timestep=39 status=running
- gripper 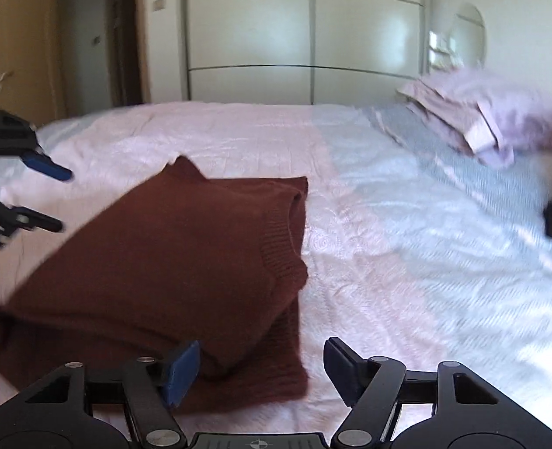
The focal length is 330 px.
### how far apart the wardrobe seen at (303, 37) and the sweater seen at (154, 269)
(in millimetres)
Close to 2218 mm.

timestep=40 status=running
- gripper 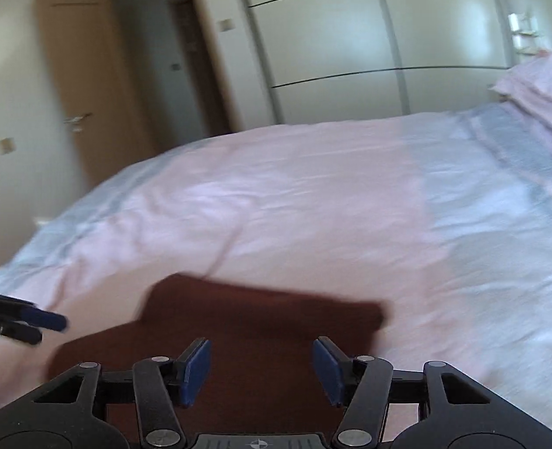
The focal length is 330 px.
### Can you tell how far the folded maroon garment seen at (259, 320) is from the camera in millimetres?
It's 304 mm away.

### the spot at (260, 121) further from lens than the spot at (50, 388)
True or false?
True.

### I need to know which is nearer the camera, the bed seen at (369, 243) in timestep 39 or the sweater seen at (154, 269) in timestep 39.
Closer: the sweater

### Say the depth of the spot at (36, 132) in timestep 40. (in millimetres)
Approximately 1581 mm.

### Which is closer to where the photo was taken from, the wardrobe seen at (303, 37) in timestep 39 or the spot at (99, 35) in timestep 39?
The nearer one is the wardrobe seen at (303, 37) in timestep 39.

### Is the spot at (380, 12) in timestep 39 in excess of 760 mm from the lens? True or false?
True.

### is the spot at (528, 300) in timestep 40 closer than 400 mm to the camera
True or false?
True.

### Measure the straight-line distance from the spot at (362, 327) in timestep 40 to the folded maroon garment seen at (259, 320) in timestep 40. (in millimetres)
It's about 99 mm.

